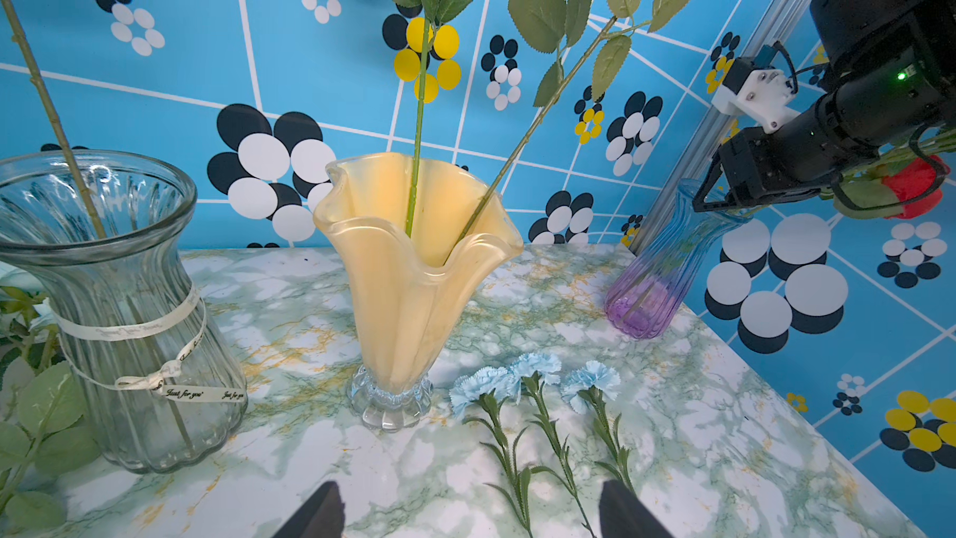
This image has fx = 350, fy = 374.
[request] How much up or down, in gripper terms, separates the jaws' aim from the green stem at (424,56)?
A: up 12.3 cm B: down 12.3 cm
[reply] A: up 12.3 cm
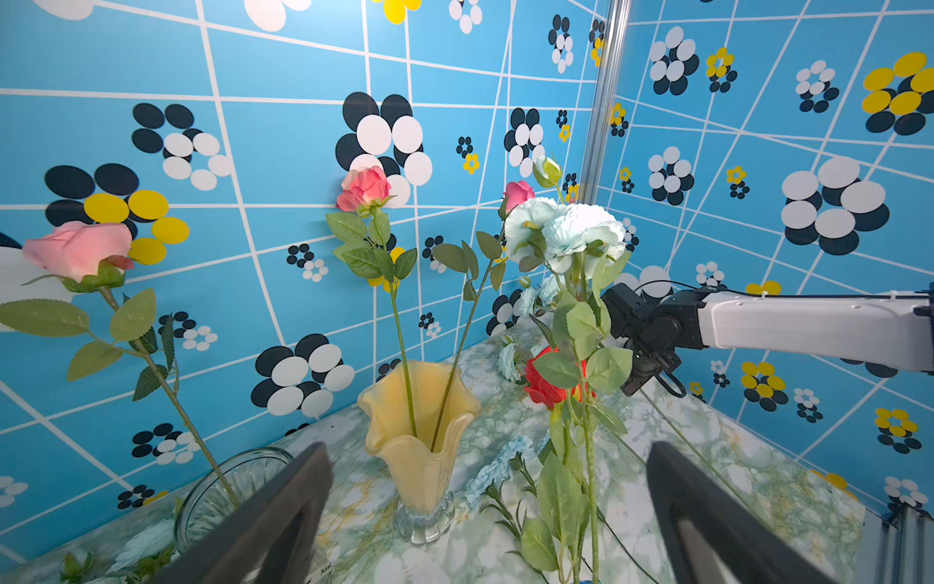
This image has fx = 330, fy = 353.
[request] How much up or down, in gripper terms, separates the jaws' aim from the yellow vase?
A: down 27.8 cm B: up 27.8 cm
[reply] A: down 27.8 cm
